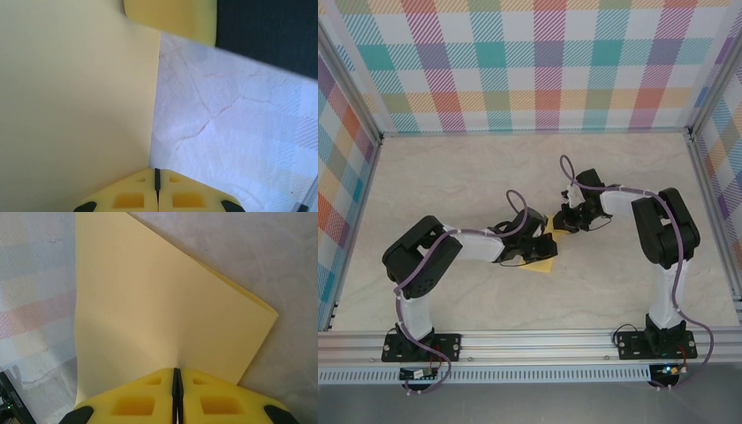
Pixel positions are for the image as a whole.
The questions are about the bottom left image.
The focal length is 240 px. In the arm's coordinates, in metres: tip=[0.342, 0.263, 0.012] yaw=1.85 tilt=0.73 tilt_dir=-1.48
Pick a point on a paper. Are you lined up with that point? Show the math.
Paper: pixel (153, 300)
Going straight down, the gripper lands at: (181, 377)
Gap right in the image ≈ -0.012 m
Gap up in the image ≈ 0.030 m
Image right, in the arm's axes = (cos(yaw), sin(yaw)) = (cos(1.85), sin(1.85)) = (-0.276, 0.961)
Image up, in the arm's axes = (-sin(yaw), cos(yaw)) = (-0.961, -0.276)
Move = gap right × image right + gap up × image up = -0.012 × (-0.276, 0.961) + 0.030 × (-0.961, -0.276) = (-0.026, -0.020) m
Target = tip + move = (0.342, 0.263) + (-0.026, -0.020) = (0.316, 0.243) m
Length of the move = √((-0.026)² + (-0.020)²) = 0.033 m
Lined up (within 0.02 m)? 0.033 ≥ 0.02, so no
